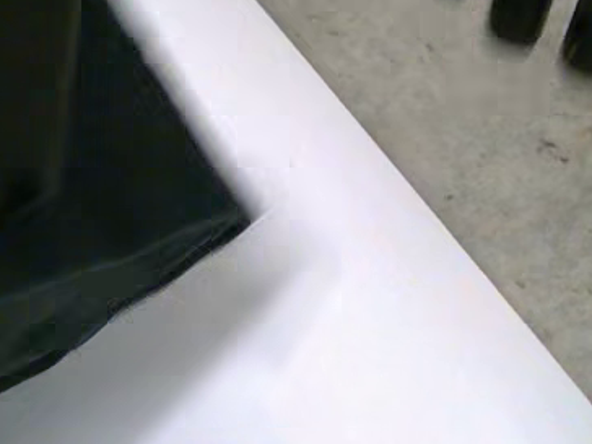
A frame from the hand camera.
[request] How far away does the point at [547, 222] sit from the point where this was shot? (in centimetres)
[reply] 51.3
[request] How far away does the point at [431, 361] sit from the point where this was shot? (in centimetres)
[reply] 34.1
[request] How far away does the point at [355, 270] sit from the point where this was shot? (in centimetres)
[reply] 34.0
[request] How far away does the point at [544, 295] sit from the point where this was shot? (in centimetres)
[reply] 53.2
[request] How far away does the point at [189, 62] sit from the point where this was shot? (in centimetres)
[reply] 34.3
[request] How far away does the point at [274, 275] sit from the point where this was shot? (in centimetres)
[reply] 27.5
